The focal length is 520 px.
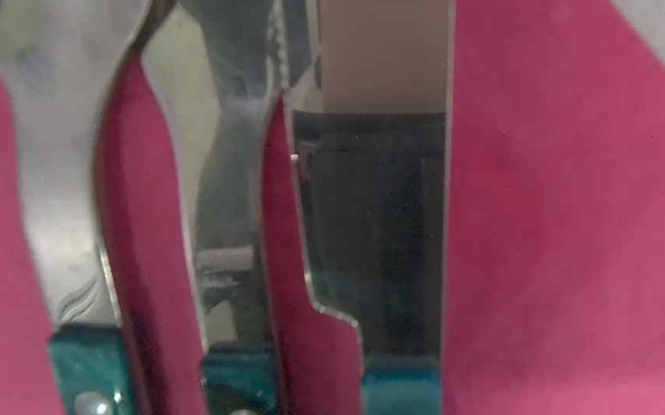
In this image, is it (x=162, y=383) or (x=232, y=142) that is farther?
(x=162, y=383)

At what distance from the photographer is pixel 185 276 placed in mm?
90

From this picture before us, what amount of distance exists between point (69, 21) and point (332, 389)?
0.066 meters

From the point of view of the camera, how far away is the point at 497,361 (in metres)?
0.091

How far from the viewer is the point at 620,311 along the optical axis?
0.084 meters

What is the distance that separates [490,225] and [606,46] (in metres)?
0.030

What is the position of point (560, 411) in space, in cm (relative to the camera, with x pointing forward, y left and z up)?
(9.4, -4.3, -3.5)

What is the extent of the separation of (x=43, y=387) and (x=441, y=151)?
8.3 centimetres

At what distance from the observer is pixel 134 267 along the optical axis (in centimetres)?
8.9

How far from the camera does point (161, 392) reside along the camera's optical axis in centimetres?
10.0

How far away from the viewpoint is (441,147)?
6.4 cm

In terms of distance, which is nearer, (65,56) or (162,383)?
(65,56)

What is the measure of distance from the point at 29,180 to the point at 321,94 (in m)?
0.045

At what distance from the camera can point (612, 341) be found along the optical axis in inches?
3.41

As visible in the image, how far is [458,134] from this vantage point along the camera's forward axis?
0.076 meters

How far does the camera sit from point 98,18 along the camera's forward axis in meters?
0.070

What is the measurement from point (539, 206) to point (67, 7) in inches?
2.73

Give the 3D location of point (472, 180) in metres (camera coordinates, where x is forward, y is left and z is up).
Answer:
(0.079, -0.022, 0.004)

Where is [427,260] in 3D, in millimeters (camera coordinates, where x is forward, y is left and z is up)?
(70, -13, -7)
